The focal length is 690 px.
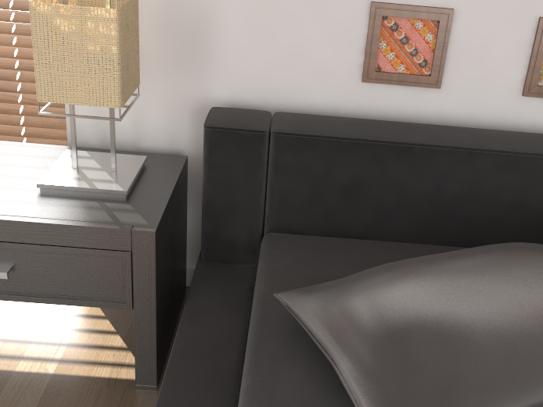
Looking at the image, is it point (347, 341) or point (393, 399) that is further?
point (347, 341)

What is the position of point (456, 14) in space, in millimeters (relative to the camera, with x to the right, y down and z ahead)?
(448, -459, 1643)

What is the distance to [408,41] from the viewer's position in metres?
1.68

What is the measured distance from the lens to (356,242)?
169 centimetres

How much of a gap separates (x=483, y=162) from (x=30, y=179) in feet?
3.46

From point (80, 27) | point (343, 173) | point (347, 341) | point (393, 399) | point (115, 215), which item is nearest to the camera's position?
point (393, 399)

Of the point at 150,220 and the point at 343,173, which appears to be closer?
the point at 150,220

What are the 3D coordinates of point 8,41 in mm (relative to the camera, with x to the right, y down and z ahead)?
(-755, -466, 2027)

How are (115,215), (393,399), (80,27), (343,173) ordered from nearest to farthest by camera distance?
1. (393,399)
2. (80,27)
3. (115,215)
4. (343,173)

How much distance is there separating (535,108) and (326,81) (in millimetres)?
542

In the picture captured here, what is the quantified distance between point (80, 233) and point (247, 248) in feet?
1.46

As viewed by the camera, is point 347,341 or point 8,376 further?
point 8,376

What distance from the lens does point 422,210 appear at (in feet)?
5.51

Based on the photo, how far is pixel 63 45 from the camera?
1.43 meters

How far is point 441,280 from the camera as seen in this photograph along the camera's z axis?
50.3 inches

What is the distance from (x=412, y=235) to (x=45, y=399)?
3.06 feet

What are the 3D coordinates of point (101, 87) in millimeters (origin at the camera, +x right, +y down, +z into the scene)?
(-355, -244, 1466)

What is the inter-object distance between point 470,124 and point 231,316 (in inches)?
30.7

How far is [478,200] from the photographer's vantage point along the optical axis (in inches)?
65.3

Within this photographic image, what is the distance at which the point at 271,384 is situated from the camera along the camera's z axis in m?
1.23

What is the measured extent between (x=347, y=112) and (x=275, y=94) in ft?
0.62

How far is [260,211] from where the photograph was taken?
1711mm

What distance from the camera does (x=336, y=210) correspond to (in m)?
1.69
